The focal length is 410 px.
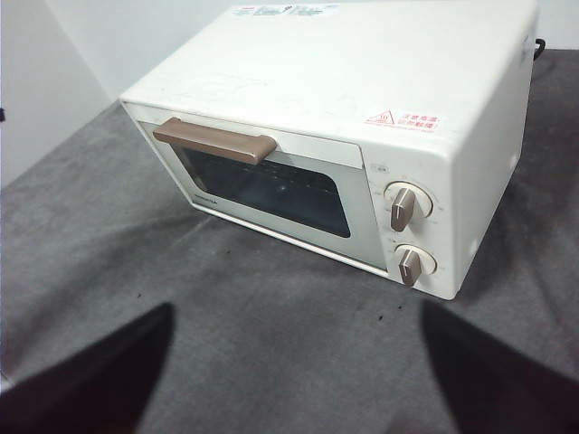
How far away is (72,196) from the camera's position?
0.71 metres

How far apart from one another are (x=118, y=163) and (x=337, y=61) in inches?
20.77

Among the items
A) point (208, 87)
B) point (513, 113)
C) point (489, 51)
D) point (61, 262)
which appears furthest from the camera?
point (61, 262)

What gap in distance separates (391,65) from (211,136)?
166 mm

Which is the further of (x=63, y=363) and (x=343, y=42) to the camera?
(x=343, y=42)

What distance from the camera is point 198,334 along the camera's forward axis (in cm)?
45.5

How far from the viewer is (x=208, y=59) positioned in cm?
44.1

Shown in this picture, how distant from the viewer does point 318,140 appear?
0.31m

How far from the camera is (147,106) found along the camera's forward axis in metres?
0.42

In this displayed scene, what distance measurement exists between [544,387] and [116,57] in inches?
58.06

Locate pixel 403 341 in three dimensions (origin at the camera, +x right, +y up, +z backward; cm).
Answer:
(10.2, -12.0, -38.9)

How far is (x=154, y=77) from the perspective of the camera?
0.45 meters

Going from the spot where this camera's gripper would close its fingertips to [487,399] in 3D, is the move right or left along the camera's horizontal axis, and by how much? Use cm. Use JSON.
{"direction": "right", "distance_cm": 3.9}

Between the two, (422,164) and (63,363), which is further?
(422,164)

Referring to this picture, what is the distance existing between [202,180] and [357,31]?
0.25 m

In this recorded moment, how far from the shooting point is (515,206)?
0.46 meters

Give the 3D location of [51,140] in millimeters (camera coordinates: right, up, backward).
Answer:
(-862, 264, -1440)

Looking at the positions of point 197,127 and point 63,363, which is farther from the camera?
point 197,127

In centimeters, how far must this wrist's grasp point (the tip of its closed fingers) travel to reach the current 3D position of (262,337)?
32.6

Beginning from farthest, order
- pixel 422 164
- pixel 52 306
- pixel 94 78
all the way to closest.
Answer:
pixel 94 78
pixel 52 306
pixel 422 164

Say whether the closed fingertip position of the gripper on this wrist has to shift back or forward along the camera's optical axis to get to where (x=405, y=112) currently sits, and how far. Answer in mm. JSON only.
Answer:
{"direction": "forward", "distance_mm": 165}

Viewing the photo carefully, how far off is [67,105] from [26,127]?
0.500 ft

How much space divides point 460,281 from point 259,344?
8.27 inches

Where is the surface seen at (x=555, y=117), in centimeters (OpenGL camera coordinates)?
(33.3, 12.8, -52.9)

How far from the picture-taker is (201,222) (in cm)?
57.8

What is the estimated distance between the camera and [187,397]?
40.9 cm

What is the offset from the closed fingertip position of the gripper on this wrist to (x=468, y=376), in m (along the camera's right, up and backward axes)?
(0.038, -0.007, 0.029)
